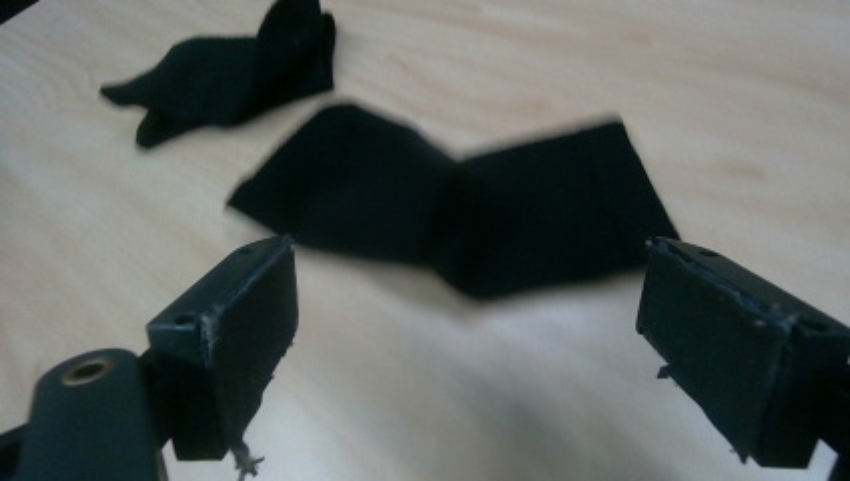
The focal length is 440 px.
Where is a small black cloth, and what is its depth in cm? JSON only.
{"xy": [219, 79], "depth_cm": 25.2}
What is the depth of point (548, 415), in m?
0.137
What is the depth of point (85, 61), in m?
0.324
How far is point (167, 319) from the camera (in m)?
0.064
